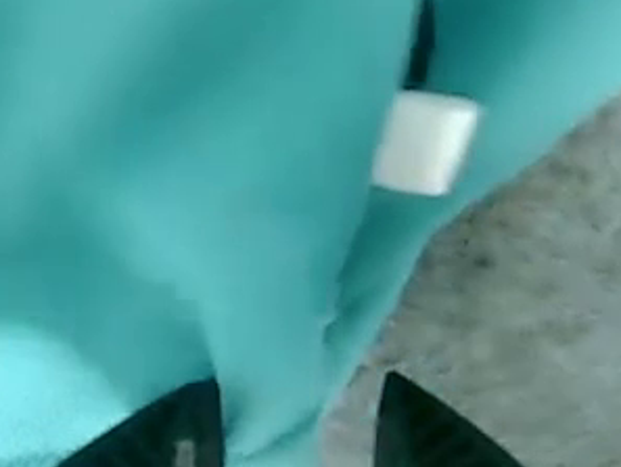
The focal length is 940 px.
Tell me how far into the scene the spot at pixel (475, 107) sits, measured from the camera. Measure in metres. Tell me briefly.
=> 0.126 meters.
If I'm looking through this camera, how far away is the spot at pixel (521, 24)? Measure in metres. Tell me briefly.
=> I'd estimate 0.121 meters.
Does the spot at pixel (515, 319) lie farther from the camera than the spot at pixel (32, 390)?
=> Yes.
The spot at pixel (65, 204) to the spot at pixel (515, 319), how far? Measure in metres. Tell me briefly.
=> Around 0.078 meters, point to point.
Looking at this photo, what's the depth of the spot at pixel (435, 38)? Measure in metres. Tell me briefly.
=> The camera is 0.118 meters from the spot at pixel (435, 38).
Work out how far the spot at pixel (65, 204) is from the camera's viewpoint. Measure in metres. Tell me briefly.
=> 0.122 meters, roughly.
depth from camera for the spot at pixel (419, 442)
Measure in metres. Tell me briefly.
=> Estimated at 0.118 meters.
